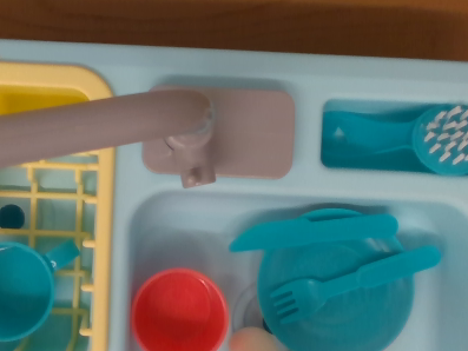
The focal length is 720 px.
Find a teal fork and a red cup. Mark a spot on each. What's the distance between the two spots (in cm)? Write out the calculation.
Teal fork: at (300, 297), depth ≈ 46.3 cm
Red cup: at (182, 317), depth ≈ 47.1 cm
Difference across the image ≈ 7.7 cm
Depth difference = 47.1 - 46.3 = 0.8 cm
Straight-line distance = √(difference across the image² + depth difference²) = √(7.7² + 0.8²) = 7.7 cm
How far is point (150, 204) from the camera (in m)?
0.436
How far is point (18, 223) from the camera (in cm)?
47.4
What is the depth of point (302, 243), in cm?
45.8
